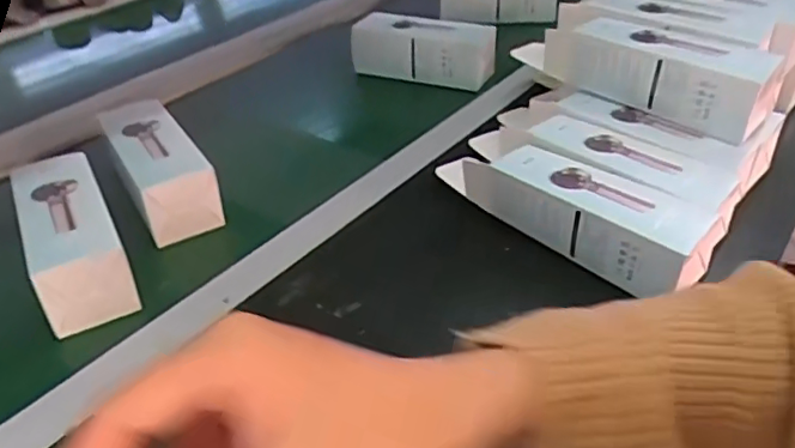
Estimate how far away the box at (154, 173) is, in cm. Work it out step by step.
Edges: (132, 102), (198, 234)
Physical size ≈ 13.2 cm
Size in pixels = √((198 − 132)² + (234 − 102)²) = 148 px
Focal length ≈ 680 px
Depth = focal length × physical size / size in pixels = 680 × 13.2 / 148 = 60.6 cm
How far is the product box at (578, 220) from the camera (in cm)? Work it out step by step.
Edges: (437, 168), (704, 274)
Physical size ≈ 22.2 cm
Size in pixels = √((704 − 437)² + (274 − 168)²) = 287 px
Depth = focal length × physical size / size in pixels = 680 × 22.2 / 287 = 52.6 cm
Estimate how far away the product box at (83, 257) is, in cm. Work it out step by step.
Edges: (40, 161), (98, 325)
Physical size ≈ 13.5 cm
Size in pixels = √((98 − 40)² + (325 − 161)²) = 174 px
Depth = focal length × physical size / size in pixels = 680 × 13.5 / 174 = 52.8 cm
